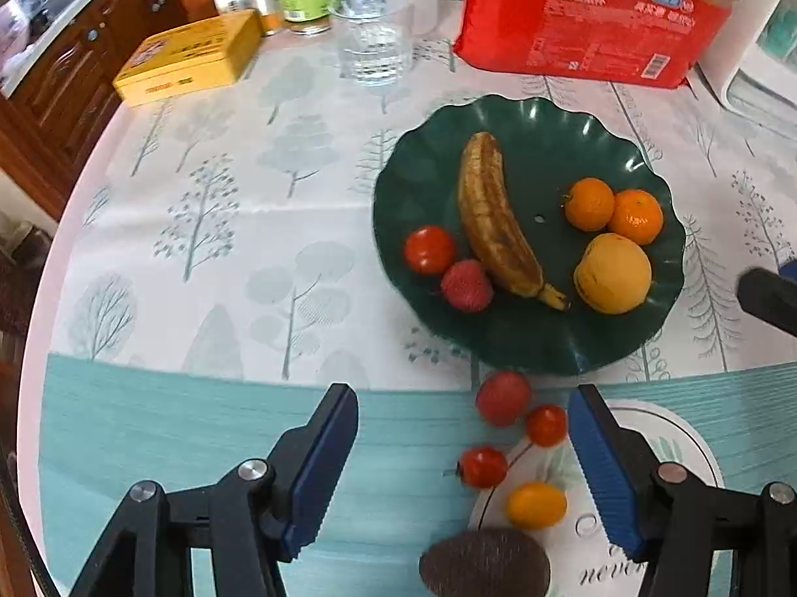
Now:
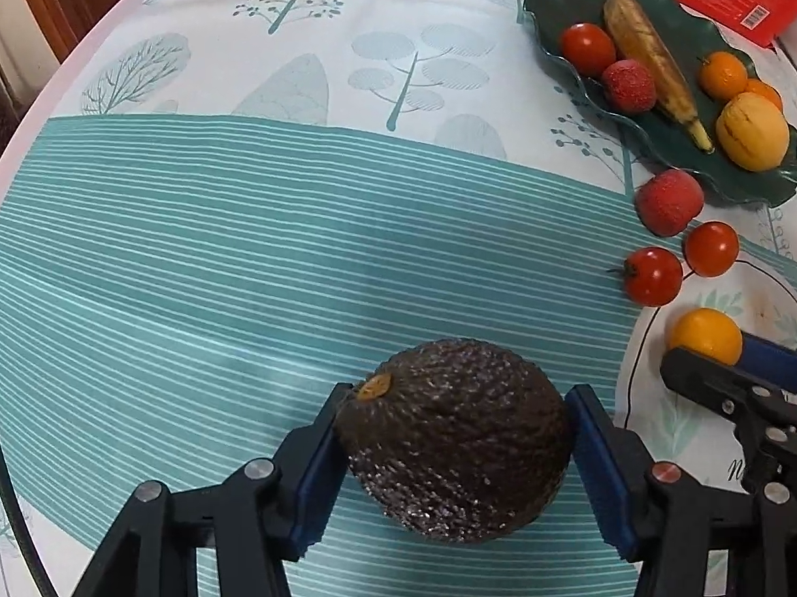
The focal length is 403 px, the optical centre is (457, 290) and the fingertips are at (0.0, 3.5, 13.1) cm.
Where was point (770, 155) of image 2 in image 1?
[625, 304]
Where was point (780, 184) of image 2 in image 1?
[649, 314]
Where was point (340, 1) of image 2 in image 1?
[231, 230]
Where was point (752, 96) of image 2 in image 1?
[606, 241]
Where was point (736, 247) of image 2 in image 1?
[564, 422]
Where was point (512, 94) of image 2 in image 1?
[372, 316]
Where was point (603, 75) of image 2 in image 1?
[441, 286]
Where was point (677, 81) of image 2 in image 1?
[515, 268]
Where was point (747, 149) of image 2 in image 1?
[600, 303]
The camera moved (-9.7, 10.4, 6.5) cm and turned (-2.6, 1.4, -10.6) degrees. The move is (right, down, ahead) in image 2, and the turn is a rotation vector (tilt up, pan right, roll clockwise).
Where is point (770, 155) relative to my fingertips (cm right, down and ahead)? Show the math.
Match in image 1: (625, 304)
Lens distortion: too large to triangulate
Estimated depth: about 18.8 cm
Right of the camera: about 20.0 cm
Down from the camera: about -8.6 cm
From the fingertips = (right, down, depth) - fingertips = (20.0, -8.6, 18.8) - (0.0, 3.5, 13.1) = (20.0, -12.1, 5.7) cm
Between the fingers? no
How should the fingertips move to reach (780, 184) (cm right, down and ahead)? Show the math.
Match in image 1: (649, 314)
Lens distortion: too large to triangulate
Estimated depth: about 20.1 cm
Right of the camera: about 22.0 cm
Down from the camera: about -7.2 cm
From the fingertips = (right, down, depth) - fingertips = (22.0, -7.2, 20.1) - (0.0, 3.5, 13.1) = (22.0, -10.7, 7.0) cm
Between the fingers? no
